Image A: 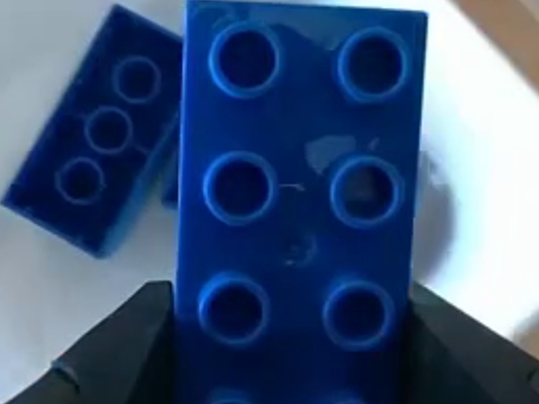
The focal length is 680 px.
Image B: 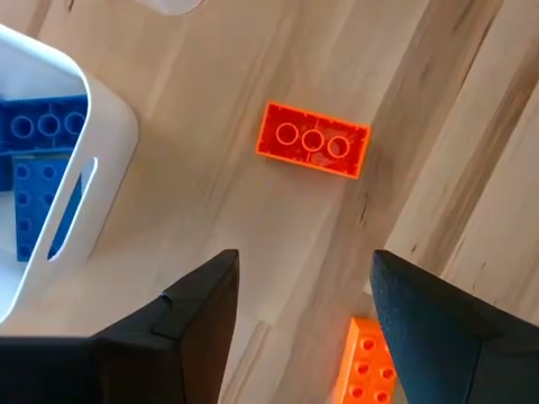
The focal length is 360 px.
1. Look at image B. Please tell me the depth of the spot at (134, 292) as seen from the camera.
Estimated at 25.0 cm.
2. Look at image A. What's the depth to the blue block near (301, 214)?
Estimated at 9.0 cm.
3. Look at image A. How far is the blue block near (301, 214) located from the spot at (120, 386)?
Roughly 3.3 cm.
